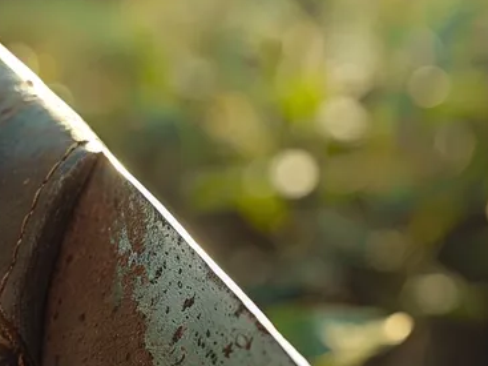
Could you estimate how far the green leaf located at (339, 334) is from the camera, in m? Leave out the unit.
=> 0.696
